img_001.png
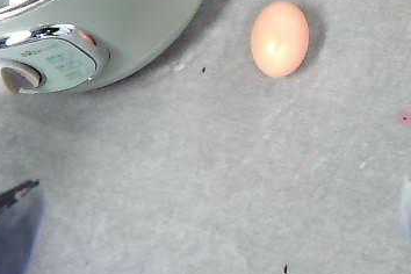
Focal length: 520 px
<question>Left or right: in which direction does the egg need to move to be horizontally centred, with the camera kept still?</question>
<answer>Left.</answer>
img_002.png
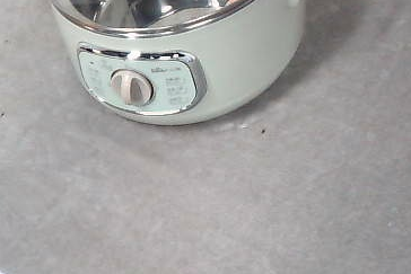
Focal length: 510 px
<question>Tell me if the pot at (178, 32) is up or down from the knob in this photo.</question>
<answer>Up.</answer>
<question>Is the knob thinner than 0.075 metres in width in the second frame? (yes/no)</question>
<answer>Yes.</answer>
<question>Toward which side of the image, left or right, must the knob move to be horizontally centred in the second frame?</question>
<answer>Right.</answer>
